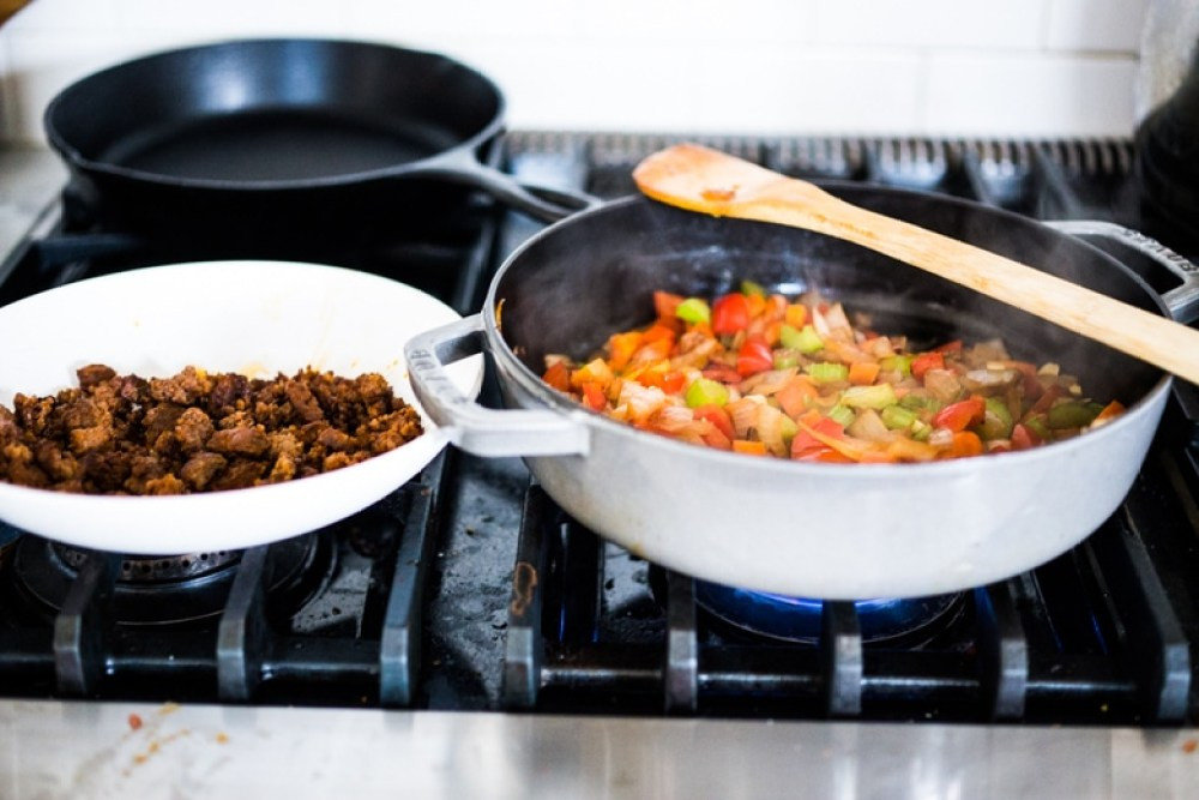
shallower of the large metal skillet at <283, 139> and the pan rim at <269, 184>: pan rim
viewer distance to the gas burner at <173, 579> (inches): 35.6
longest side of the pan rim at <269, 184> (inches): 10.5
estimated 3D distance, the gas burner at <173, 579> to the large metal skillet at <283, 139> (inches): 15.2
